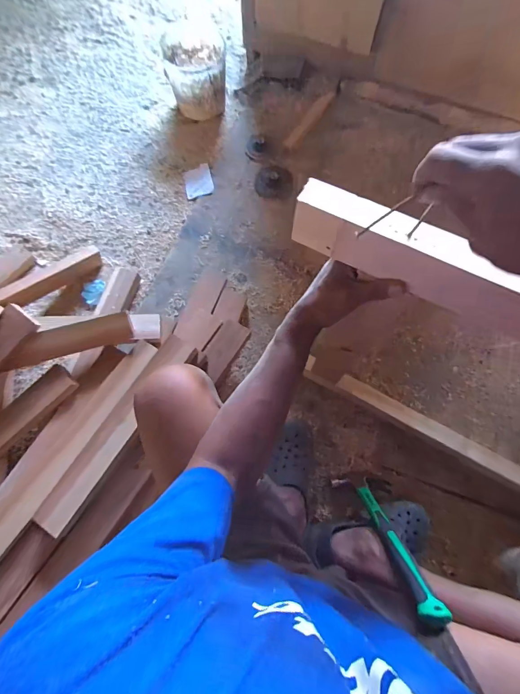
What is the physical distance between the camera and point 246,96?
3.859ft

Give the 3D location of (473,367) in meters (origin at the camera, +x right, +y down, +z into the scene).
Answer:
(0.557, 0.052, 0.869)

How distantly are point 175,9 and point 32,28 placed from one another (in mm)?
561

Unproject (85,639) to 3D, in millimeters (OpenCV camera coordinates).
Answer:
(-100, 168, 192)

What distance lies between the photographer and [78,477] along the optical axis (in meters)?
0.65

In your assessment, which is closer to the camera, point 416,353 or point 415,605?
point 415,605

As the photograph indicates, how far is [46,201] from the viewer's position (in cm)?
103.0

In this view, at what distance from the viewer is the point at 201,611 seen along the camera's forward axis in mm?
239

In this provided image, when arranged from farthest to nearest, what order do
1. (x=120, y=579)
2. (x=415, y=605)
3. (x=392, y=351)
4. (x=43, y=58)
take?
(x=43, y=58) > (x=392, y=351) > (x=415, y=605) > (x=120, y=579)

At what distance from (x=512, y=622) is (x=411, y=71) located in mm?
1412

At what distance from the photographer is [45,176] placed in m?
1.07

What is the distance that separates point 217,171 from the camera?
3.497 ft

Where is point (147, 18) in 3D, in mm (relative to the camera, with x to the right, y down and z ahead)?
(-446, -1302, 1321)

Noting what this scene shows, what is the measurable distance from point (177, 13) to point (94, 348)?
56.48 inches

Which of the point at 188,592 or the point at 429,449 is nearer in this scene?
the point at 188,592

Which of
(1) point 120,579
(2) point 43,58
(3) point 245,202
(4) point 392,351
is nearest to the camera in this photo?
(1) point 120,579

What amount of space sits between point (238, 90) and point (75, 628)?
1.48 metres

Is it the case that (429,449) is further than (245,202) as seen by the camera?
No

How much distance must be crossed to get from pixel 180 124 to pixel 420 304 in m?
1.00

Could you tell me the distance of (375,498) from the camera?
2.398ft

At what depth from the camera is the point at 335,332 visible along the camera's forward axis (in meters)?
0.89

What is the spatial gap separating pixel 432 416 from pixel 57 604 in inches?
32.86

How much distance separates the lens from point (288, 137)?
1072 mm
